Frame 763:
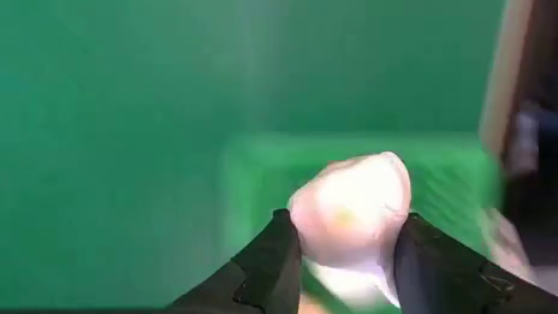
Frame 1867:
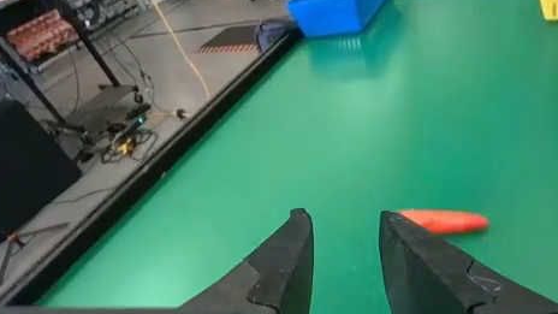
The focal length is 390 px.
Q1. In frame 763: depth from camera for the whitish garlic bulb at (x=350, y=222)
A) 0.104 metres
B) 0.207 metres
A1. A) 0.104 metres

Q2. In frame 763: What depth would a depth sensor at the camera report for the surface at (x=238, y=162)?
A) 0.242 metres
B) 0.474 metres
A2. A) 0.242 metres

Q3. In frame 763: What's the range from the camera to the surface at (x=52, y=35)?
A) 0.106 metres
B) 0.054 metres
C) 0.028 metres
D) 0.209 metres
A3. D) 0.209 metres

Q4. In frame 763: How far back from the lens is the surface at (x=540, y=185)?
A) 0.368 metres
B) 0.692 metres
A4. B) 0.692 metres

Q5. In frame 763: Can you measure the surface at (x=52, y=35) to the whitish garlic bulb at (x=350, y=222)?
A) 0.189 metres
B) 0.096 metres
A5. A) 0.189 metres

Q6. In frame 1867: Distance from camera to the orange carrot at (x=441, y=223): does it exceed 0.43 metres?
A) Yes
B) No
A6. B) No

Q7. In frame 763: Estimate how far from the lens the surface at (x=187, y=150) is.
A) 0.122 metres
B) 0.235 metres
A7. B) 0.235 metres

